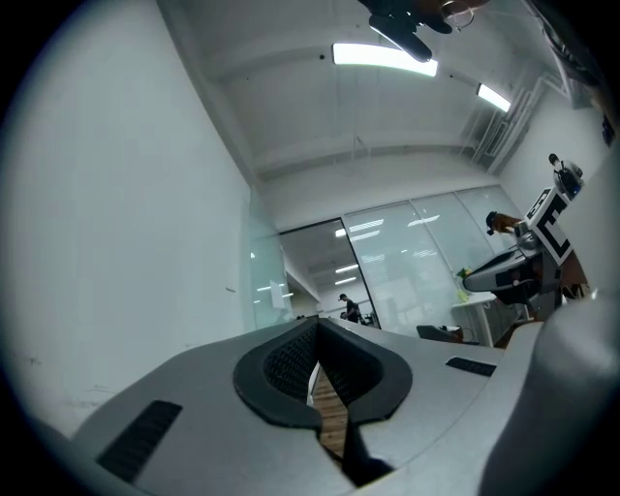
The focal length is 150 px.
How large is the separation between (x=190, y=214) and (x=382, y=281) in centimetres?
176.5

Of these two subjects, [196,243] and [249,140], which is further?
[249,140]

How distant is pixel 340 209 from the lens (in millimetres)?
1967

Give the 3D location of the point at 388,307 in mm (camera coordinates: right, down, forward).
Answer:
(835, 654, 1417)

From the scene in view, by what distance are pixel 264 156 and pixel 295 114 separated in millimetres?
775

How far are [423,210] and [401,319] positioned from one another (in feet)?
5.108

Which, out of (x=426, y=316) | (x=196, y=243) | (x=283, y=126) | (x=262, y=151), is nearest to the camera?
(x=196, y=243)

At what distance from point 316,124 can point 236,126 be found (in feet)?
3.613

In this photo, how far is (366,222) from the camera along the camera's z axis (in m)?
1.866

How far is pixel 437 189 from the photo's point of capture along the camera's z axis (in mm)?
1917

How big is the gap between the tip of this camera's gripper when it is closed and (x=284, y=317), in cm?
126.3

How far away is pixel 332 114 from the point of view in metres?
1.652

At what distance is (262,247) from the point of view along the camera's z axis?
117.9cm

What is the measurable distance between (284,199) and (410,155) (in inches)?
104.24

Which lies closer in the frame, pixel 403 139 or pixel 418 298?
pixel 418 298

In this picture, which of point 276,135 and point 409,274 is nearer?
point 409,274

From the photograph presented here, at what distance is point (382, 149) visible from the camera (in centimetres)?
224.5

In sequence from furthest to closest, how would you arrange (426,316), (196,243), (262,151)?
(262,151), (426,316), (196,243)

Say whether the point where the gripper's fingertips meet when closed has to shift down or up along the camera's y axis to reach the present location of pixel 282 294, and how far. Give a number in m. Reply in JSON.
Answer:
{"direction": "down", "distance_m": 0.402}

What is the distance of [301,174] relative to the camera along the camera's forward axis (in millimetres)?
2384

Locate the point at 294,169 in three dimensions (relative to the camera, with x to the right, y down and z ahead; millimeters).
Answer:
(-299, -1379, 2375)

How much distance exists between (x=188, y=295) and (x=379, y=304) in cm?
161.7

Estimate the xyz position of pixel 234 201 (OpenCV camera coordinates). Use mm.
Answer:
(-603, -365, 1039)

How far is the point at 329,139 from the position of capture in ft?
6.551

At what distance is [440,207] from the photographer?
1790 mm

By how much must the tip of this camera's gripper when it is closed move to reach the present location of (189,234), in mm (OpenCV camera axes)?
(-554, -109, 429)

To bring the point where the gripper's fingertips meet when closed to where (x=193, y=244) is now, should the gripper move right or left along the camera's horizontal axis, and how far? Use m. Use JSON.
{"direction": "left", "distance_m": 0.542}
